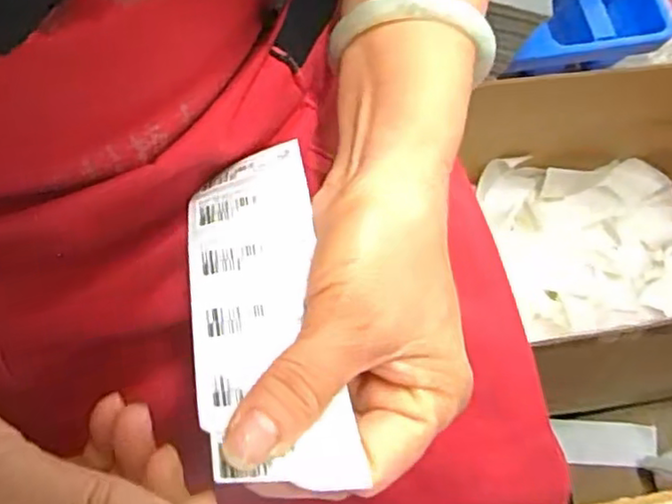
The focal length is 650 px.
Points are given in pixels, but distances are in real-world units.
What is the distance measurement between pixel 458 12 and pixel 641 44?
1035 mm

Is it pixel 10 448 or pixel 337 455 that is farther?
pixel 337 455

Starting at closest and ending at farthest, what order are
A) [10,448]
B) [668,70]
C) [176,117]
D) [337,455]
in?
[10,448] → [337,455] → [176,117] → [668,70]

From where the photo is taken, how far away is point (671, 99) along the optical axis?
1068mm

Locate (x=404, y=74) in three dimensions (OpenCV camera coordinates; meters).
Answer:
(0.026, -0.071, 0.261)

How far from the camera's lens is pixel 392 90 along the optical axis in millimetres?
261

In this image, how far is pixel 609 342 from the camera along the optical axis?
1164mm

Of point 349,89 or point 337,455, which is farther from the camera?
point 349,89

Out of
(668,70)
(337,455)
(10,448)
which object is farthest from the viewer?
(668,70)

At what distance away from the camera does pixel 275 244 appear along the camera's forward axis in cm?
25.7

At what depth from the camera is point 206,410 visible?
22.0 cm

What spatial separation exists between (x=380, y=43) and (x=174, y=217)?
11.5 cm

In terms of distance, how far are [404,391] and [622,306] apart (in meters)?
0.918

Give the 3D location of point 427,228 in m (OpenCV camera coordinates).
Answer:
(0.031, -0.009, 0.240)

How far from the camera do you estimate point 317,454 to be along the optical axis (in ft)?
0.708

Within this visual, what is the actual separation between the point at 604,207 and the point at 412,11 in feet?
2.988

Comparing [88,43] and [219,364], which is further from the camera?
[219,364]

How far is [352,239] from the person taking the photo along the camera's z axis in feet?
0.752

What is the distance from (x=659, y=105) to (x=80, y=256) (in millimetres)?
1049

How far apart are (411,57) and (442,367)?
0.119m

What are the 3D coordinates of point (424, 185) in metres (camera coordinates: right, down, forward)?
(0.031, -0.025, 0.245)

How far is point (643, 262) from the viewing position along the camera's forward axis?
1.112 metres

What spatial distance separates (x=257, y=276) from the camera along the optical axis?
0.249 meters
